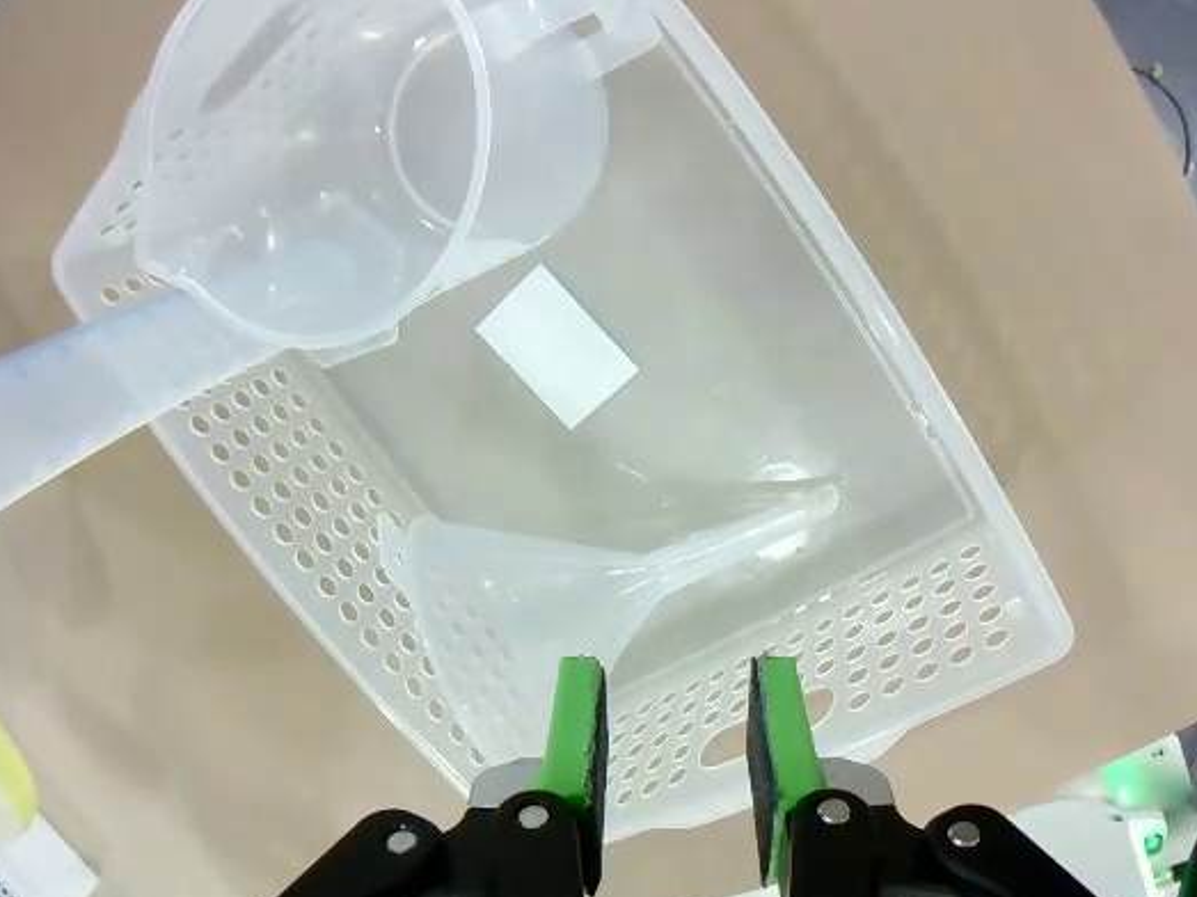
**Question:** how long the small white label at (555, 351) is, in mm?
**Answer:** roughly 52 mm

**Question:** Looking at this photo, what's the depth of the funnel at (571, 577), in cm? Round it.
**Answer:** roughly 32 cm

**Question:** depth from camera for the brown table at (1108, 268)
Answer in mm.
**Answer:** roughly 240 mm

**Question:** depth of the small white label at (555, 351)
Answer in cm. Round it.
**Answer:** roughly 29 cm

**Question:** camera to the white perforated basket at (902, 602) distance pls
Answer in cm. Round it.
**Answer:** roughly 28 cm

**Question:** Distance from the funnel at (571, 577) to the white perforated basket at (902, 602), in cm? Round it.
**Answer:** roughly 13 cm

